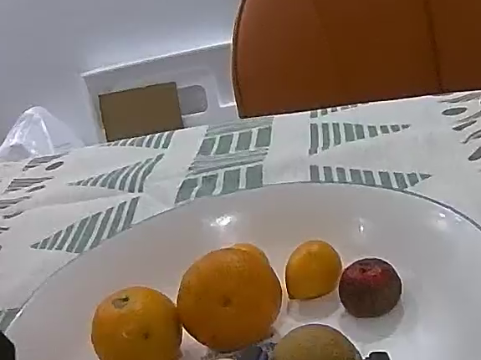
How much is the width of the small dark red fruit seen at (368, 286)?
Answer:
1.0 inches
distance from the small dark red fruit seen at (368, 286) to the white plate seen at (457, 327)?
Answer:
1.8 inches
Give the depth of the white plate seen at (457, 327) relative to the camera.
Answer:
8.8 inches
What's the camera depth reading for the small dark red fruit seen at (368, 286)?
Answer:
10.0 inches
